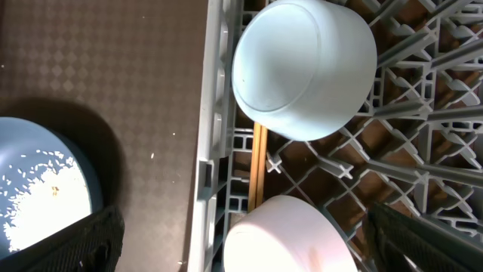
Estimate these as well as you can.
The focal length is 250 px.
<question>how far r the fingers from the white cup at [306, 60]
Give it in millimeters. Just the number.</question>
<answer>118</answer>
